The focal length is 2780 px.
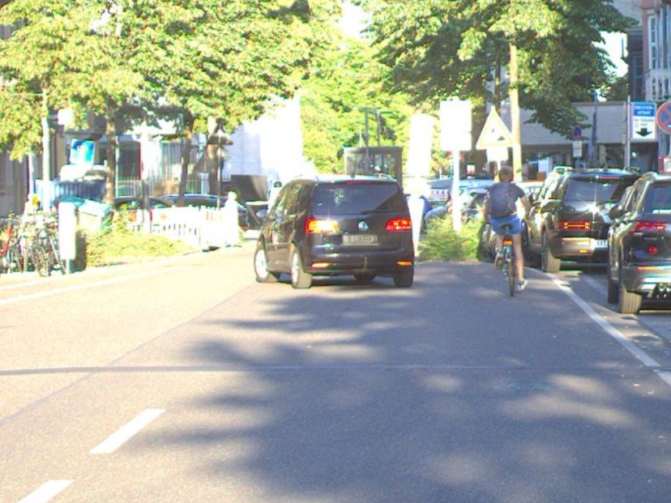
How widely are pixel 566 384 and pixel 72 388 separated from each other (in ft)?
11.8

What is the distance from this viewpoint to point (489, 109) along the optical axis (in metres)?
56.3

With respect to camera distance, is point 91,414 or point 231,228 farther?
point 231,228

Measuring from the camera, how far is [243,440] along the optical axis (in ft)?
52.6

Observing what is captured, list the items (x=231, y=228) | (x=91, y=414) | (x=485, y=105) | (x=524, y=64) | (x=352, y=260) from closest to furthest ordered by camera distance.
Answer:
1. (x=91, y=414)
2. (x=352, y=260)
3. (x=485, y=105)
4. (x=524, y=64)
5. (x=231, y=228)

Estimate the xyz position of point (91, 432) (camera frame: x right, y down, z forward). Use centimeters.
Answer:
(-145, 107, 1660)

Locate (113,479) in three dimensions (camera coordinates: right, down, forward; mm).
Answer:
(-1101, 1121, 13884)

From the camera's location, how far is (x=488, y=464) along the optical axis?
14.5 meters

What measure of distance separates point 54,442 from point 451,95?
52.1m

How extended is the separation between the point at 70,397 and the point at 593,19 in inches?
1499

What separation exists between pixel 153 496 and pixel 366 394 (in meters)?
6.45

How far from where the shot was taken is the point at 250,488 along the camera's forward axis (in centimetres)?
1344

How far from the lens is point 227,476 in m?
13.9

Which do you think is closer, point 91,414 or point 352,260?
point 91,414

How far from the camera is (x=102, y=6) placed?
187 feet

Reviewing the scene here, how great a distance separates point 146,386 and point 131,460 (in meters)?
5.32

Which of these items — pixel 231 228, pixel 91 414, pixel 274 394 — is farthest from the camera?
pixel 231 228

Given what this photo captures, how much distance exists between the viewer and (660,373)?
71.1 feet

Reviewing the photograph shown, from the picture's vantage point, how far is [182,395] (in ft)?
63.6

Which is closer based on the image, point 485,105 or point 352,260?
point 352,260

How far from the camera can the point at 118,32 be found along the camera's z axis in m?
64.7

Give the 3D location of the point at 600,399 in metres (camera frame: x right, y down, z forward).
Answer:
(1.82, 1.01, 19.03)

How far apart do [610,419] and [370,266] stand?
22680 mm
